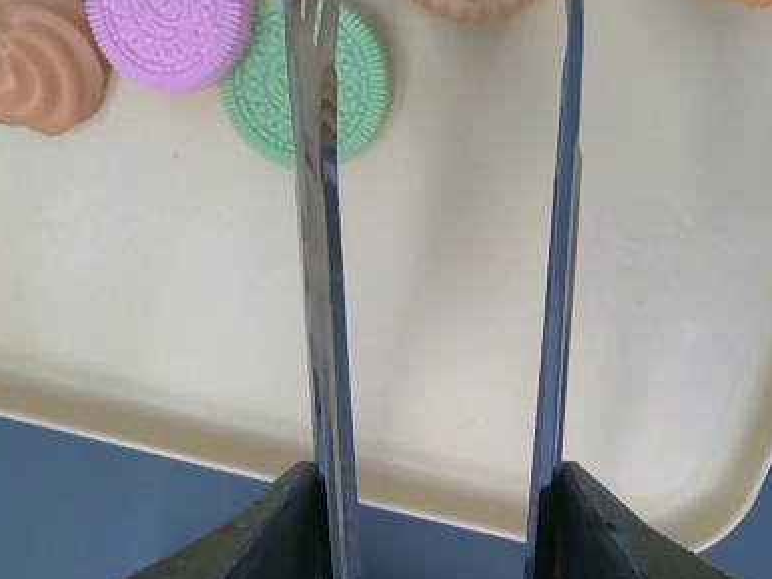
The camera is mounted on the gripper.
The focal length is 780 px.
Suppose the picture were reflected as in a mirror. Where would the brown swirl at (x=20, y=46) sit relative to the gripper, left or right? right
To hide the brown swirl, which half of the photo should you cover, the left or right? left
